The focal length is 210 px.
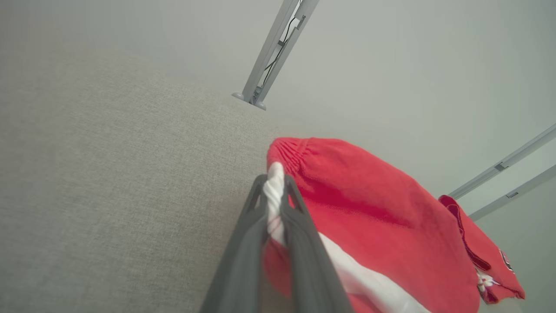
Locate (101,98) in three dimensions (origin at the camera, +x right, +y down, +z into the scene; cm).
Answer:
(-17.1, -6.7, 20.3)

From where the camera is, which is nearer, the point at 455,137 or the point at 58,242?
the point at 58,242

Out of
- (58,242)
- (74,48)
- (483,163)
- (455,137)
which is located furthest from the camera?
(483,163)

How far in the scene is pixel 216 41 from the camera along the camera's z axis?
550 mm

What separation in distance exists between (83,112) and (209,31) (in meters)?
0.460

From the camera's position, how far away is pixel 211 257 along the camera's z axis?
0.154 meters

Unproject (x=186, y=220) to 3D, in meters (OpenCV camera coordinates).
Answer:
(-0.069, 0.042, 0.163)

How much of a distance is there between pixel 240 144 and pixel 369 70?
53.3 centimetres

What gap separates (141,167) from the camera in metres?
0.173

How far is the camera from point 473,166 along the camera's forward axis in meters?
0.858

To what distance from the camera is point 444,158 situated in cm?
83.1

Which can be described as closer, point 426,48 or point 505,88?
point 426,48

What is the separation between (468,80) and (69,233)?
0.917m

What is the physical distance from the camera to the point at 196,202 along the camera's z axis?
0.176 meters

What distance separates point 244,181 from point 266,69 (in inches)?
19.43

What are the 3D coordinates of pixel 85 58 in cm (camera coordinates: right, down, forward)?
(-21.9, -12.4, 23.4)

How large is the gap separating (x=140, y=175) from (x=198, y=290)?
98mm

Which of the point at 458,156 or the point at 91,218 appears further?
the point at 458,156

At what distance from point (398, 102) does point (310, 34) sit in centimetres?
35.4

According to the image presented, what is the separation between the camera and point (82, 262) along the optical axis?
4.61 inches

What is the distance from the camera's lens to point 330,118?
2.361ft

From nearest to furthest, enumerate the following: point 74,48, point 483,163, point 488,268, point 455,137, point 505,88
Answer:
point 74,48
point 488,268
point 505,88
point 455,137
point 483,163

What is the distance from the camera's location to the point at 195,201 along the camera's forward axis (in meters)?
0.177
